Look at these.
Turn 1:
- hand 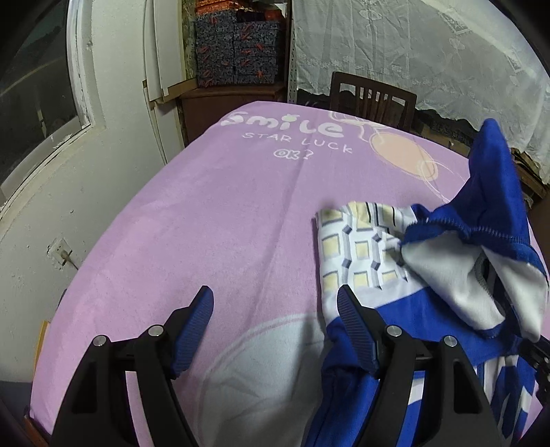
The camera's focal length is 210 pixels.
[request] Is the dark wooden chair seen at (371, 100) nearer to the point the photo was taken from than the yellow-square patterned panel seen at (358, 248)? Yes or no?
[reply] No
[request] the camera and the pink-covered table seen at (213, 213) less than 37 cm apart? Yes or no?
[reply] Yes
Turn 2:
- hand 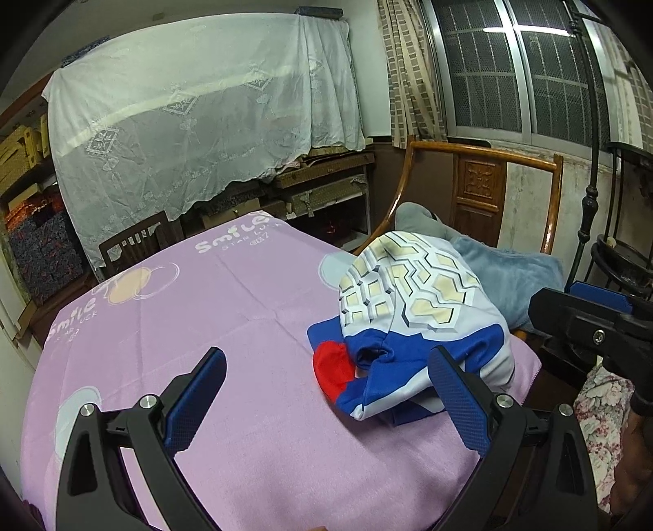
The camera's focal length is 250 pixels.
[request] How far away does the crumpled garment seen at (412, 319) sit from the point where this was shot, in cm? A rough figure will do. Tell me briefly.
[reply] I'd say 24 cm.
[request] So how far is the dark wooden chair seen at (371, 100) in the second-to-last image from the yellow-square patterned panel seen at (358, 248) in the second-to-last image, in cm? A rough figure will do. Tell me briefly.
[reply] 77 cm
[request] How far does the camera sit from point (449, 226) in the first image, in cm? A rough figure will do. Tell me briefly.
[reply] It's roughly 13 cm from the lens.
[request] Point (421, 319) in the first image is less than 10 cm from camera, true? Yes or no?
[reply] No
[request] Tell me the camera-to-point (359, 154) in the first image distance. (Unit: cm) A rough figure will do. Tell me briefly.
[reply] Maybe 32 cm.
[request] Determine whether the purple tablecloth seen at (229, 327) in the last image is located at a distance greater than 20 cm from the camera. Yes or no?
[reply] Yes
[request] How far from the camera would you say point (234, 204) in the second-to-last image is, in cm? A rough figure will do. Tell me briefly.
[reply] 23 cm, roughly.
